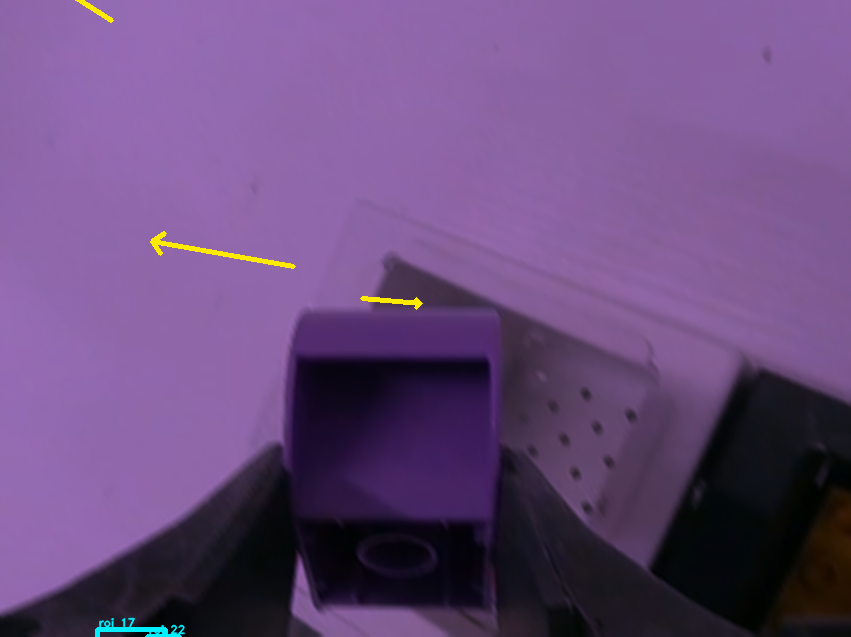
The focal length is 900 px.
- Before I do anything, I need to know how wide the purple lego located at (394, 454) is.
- Approximately 3 cm
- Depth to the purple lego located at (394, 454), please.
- Approximately 13 cm
